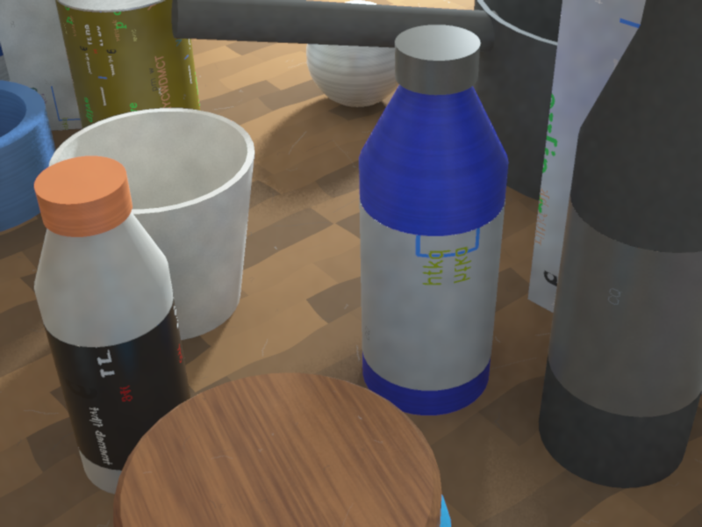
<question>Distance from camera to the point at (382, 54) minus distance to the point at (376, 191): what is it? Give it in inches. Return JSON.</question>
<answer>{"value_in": 9.3}</answer>
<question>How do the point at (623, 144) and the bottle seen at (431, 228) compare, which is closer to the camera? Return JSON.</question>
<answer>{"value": "point at (623, 144)"}</answer>
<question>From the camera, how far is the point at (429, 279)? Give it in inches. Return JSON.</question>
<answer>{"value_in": 14.5}</answer>
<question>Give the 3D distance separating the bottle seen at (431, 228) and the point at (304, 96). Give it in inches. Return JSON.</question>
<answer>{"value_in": 12.5}</answer>
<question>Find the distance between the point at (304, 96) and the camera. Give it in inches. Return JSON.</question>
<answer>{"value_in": 25.6}</answer>
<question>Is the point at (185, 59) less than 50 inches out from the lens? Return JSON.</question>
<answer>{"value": true}</answer>
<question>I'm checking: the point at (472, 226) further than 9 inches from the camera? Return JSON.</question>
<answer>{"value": true}</answer>
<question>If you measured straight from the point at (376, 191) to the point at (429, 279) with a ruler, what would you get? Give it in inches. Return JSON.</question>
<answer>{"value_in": 1.6}</answer>
